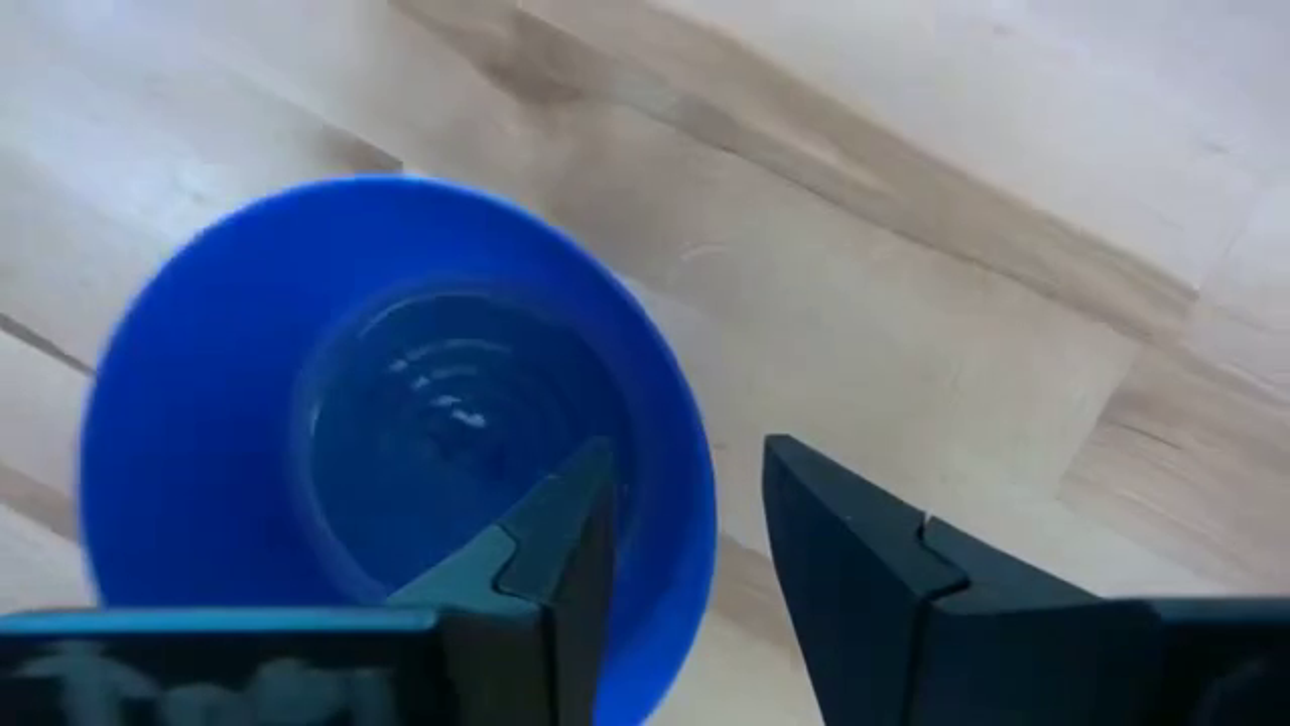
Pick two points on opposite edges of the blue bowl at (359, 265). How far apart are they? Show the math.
Real size ≈ 12.1 cm
Edges: (108, 352), (712, 498)
Apparent size = √((712 - 108)² + (498 - 352)²) = 621 px
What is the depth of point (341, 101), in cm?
15.8
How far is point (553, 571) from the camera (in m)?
0.063
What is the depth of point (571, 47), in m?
0.152
